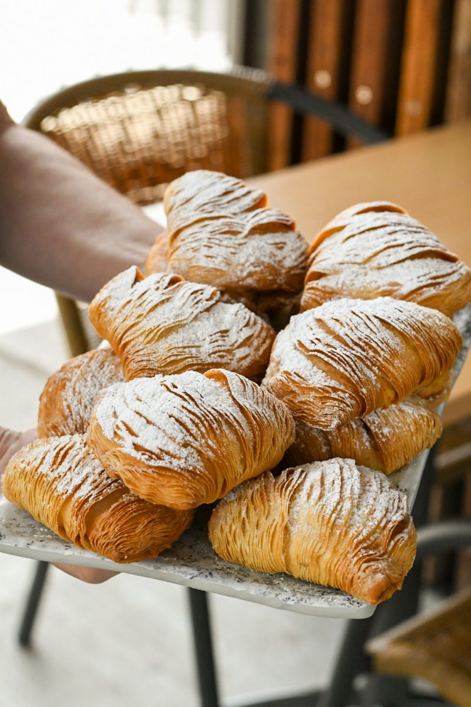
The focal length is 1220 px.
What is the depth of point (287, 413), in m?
1.01
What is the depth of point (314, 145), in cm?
233.2
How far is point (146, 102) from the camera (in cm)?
178.9
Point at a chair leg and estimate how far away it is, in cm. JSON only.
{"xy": [32, 604], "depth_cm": 184.3}
